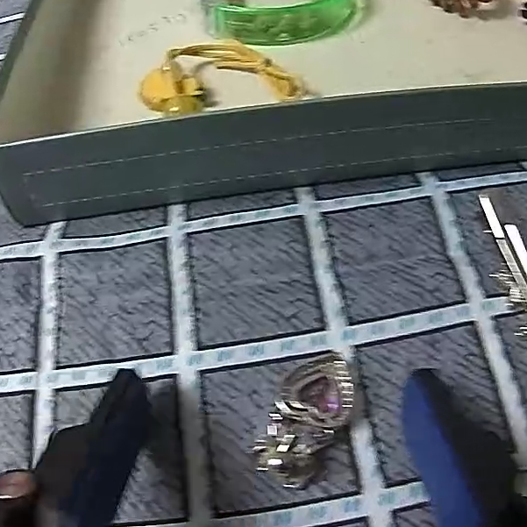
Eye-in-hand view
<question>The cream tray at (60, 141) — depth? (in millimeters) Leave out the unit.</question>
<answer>137</answer>
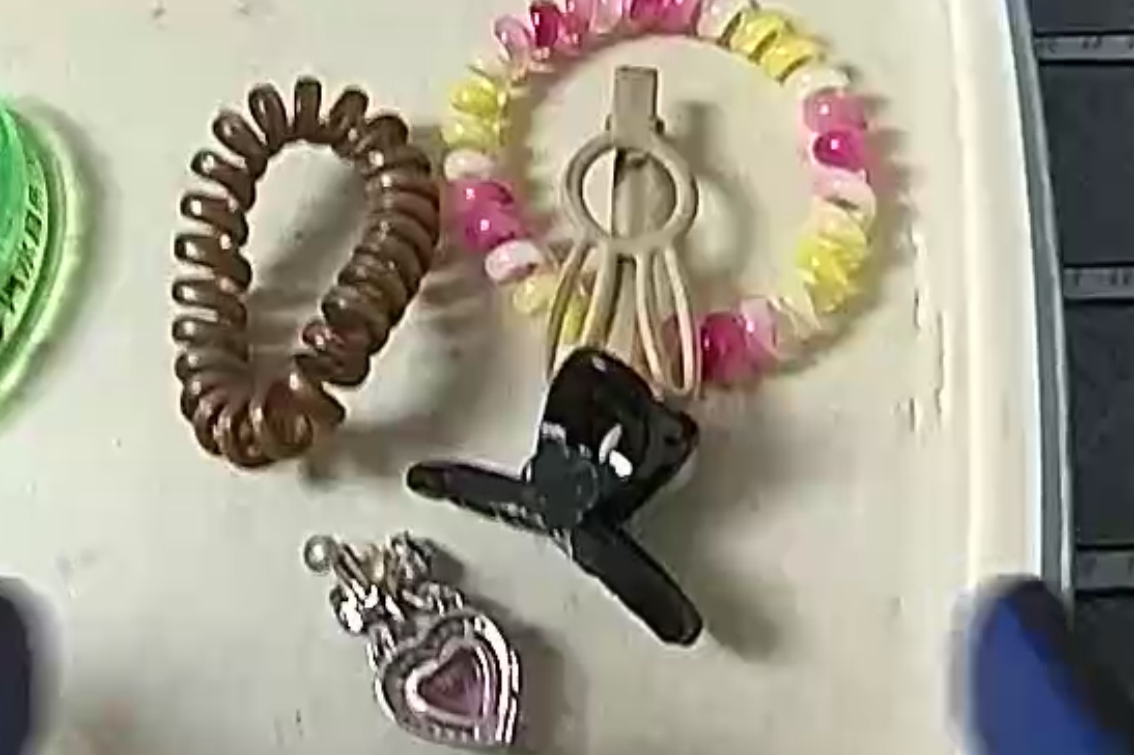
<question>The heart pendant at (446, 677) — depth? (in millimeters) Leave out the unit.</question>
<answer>160</answer>
